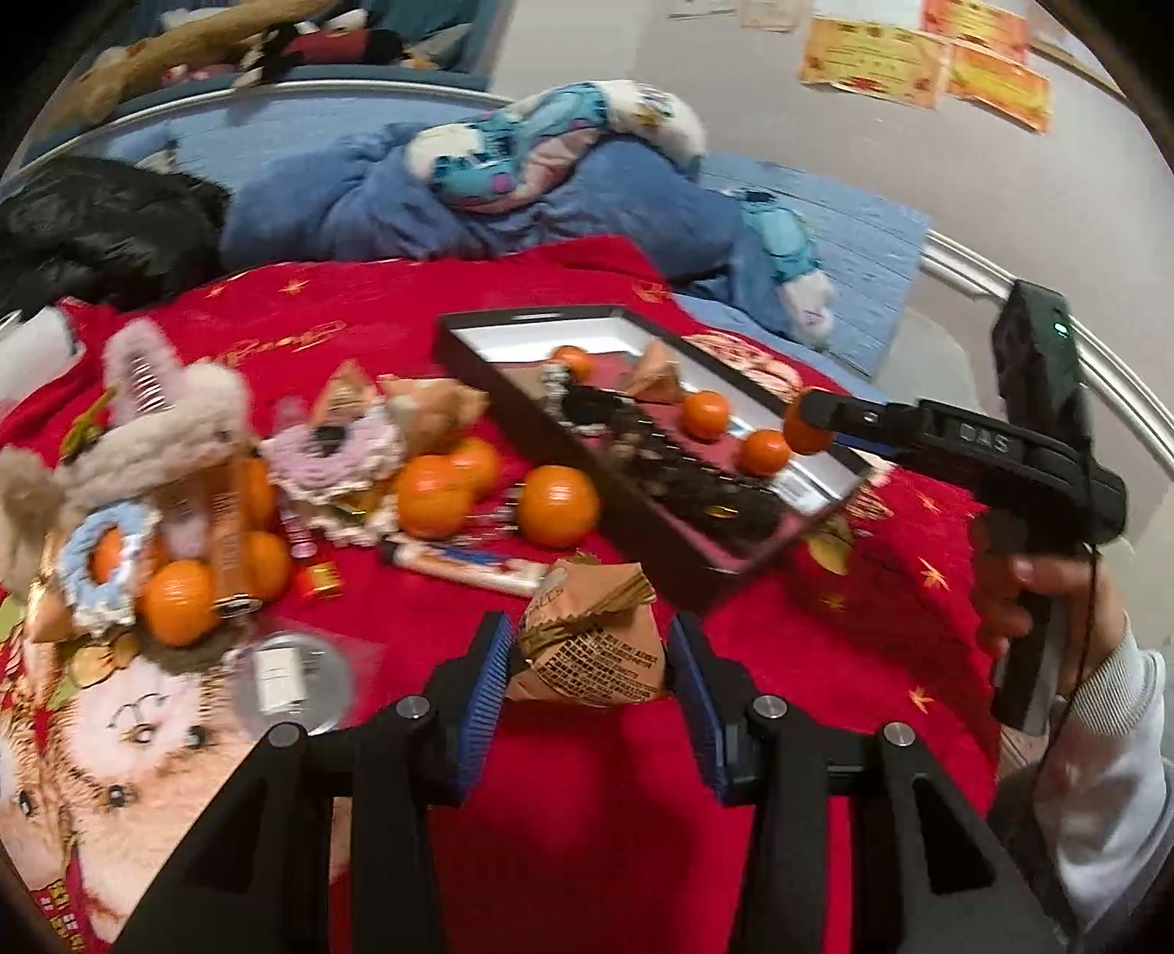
Out of the black box and the brown paper-wrapped packet, closest to the camera is the brown paper-wrapped packet.
A grasp on the brown paper-wrapped packet requires a jaw opening of about 0.035 meters.
In the real scene, the round badge at column 287, row 677 and the wrapped stick at column 462, row 570 are separated by 0.091 meters, point to point.
Measured point to point, the black box at column 660, row 528 and the brown paper-wrapped packet at column 589, row 638 are 0.105 meters apart.
For the round badge versus the wrapped stick, closer to the camera is the round badge.
